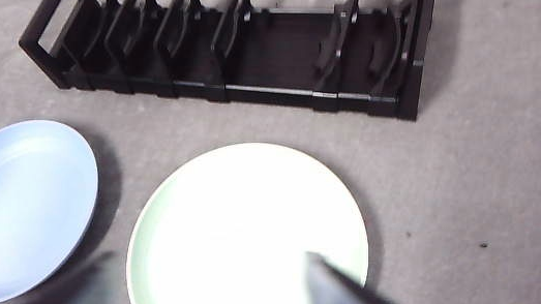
in gripper frame, up/down to the rack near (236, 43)?
A: 20 mm up
B: 20 mm down
A

Would lining up on the green plate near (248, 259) mean heading right?
A: No
B: Yes
B

Which side would I find the rack on relative to my fingers, left or right?
A: left
B: right
B

In gripper-forward terms, how far away is the rack from the tips?
A: 848 mm
B: 1228 mm
C: 404 mm
D: 586 mm
C

Along the line the hand is pointing, how far ahead of the fingertips does the green plate lie?
A: 242 mm
B: 138 mm
C: 78 mm
D: 426 mm
A

